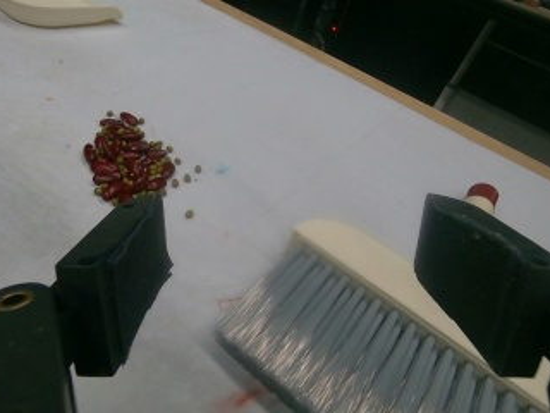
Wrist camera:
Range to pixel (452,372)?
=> 17.0 centimetres.
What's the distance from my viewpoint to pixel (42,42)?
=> 32.4 centimetres.
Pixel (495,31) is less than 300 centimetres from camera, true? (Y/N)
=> Y.
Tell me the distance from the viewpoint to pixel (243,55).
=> 42.1 centimetres.
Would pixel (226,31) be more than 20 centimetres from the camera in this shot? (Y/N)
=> Y.
